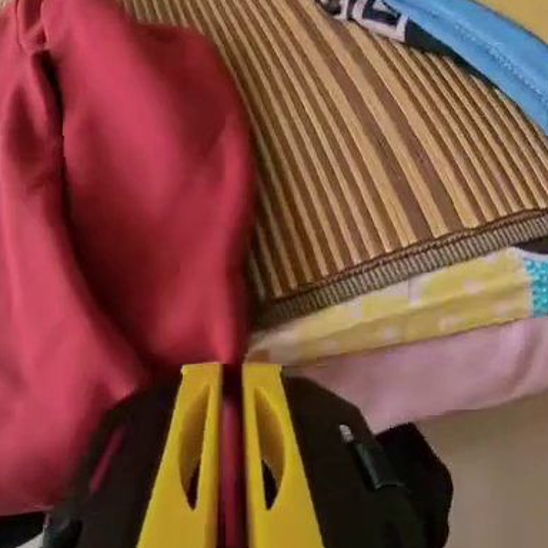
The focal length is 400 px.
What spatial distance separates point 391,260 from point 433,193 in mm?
40

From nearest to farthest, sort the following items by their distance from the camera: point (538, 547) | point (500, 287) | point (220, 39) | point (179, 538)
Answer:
1. point (179, 538)
2. point (500, 287)
3. point (220, 39)
4. point (538, 547)

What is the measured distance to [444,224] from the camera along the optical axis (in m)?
0.18

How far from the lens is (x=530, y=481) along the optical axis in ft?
2.06

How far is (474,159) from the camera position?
7.33 inches

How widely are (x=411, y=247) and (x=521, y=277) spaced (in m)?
0.05

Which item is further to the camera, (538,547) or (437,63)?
(538,547)

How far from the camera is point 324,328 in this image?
17.9cm

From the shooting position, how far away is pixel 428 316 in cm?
17.1

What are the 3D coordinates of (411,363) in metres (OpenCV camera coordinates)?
(0.063, 0.038, 0.172)

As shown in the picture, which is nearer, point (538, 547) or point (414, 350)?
point (414, 350)

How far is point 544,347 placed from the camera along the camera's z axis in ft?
0.55

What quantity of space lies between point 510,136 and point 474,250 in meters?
0.07

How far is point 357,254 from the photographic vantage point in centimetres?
18.4

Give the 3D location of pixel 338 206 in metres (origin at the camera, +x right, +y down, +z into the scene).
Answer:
(0.031, -0.033, 0.194)

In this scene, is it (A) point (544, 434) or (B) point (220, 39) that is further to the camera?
(A) point (544, 434)

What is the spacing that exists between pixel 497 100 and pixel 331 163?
101 millimetres

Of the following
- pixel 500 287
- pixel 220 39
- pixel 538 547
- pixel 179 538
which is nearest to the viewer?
pixel 179 538

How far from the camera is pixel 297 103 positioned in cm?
22.0

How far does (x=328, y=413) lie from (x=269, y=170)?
0.481 feet

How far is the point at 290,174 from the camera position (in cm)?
20.7

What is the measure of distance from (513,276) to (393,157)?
0.08m

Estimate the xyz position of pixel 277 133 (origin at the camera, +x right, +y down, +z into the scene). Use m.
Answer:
(0.003, -0.076, 0.216)
